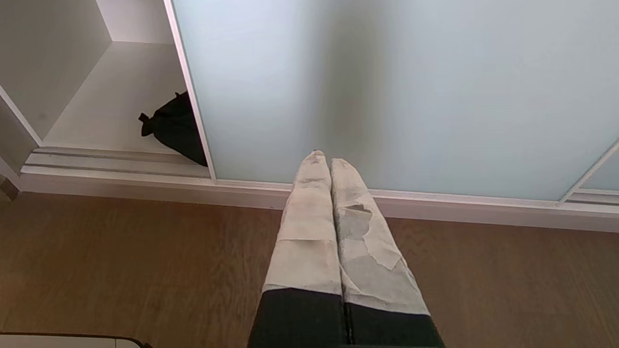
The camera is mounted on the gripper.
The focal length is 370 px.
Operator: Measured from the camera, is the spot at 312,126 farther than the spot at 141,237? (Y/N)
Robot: N
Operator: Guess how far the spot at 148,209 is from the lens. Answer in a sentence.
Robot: The spot at 148,209 has a depth from the camera of 907 millimeters.
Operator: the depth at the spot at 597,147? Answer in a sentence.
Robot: The distance from the camera to the spot at 597,147 is 750 millimeters.
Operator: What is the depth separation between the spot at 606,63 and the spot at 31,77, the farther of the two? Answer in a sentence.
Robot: The offset in depth of the spot at 31,77 relative to the spot at 606,63 is 262 millimeters.
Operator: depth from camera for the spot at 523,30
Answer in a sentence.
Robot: From where the picture was taken, the spot at 523,30 is about 574 millimeters away.
